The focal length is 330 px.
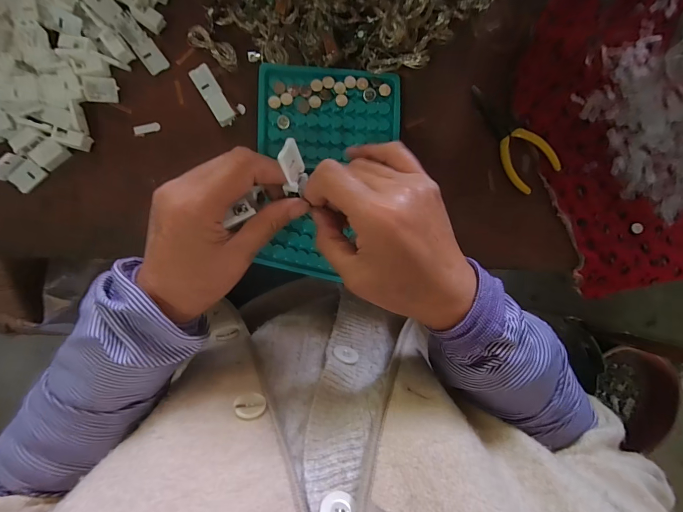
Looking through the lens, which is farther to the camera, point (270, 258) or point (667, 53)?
point (667, 53)

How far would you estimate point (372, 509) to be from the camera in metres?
0.19

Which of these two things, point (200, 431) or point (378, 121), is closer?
point (200, 431)

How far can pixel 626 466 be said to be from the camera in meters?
0.26

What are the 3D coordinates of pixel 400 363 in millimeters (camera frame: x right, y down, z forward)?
(50, 90, 281)

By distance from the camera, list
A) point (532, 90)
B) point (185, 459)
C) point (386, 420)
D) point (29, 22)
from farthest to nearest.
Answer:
point (532, 90)
point (29, 22)
point (386, 420)
point (185, 459)

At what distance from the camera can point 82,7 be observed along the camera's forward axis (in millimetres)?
295

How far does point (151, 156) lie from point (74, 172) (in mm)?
70

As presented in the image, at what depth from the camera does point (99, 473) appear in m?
0.21

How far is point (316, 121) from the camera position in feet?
1.03

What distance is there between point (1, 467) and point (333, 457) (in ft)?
0.80

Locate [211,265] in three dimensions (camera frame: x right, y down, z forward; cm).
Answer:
(-8.4, 0.6, 21.6)

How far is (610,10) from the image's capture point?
360mm

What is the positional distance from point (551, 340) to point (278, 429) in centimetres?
21.4

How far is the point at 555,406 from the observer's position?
0.26m

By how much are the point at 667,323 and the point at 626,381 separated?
972 millimetres

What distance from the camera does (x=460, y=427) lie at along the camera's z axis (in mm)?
233

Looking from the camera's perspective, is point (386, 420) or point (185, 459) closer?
point (185, 459)

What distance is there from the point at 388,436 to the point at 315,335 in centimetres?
13.5

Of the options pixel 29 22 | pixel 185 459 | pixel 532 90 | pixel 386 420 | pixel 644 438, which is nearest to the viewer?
pixel 185 459

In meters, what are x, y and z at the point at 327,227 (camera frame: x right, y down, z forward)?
(-0.010, -0.020, 0.233)

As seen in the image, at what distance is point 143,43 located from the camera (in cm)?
31.2

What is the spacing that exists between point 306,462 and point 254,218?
164 mm
